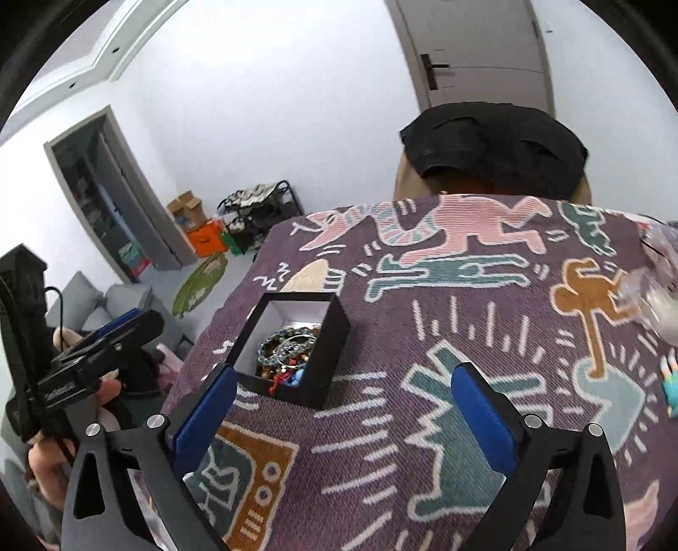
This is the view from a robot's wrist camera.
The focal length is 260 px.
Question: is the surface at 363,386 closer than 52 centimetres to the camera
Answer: yes

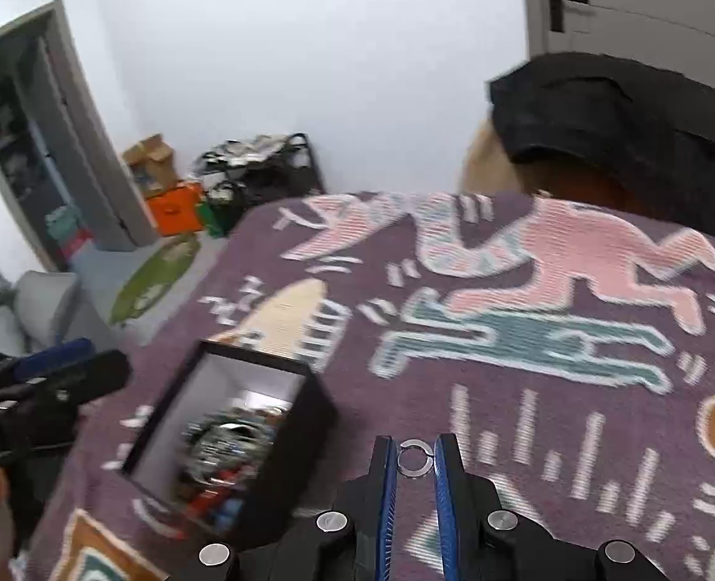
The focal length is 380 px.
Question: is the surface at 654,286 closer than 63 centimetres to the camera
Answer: yes

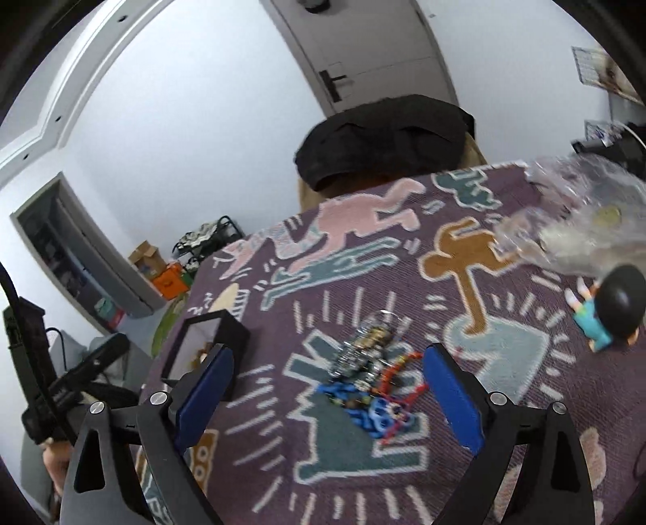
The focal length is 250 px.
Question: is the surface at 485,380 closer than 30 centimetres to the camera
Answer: yes

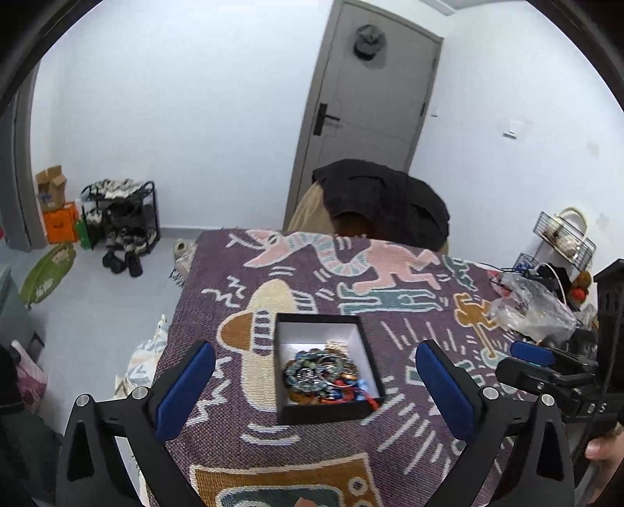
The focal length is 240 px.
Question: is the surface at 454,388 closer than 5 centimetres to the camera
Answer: no

